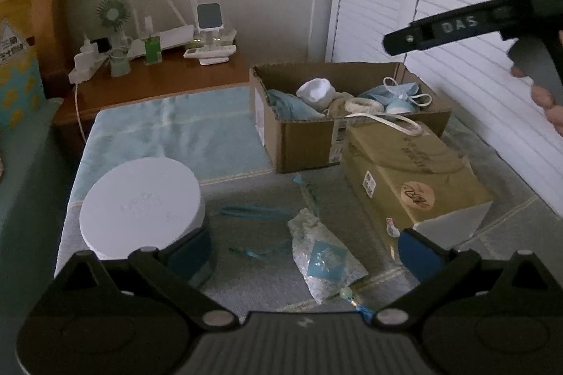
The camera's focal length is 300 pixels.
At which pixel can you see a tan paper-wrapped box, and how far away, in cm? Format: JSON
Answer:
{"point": [416, 180], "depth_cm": 23}
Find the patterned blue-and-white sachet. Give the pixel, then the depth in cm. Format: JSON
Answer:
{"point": [324, 260], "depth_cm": 21}
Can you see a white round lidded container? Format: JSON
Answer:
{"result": true}
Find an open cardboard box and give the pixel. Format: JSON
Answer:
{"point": [309, 149]}
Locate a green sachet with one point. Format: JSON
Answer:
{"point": null}
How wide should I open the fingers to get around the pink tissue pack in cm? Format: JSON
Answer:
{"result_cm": null}
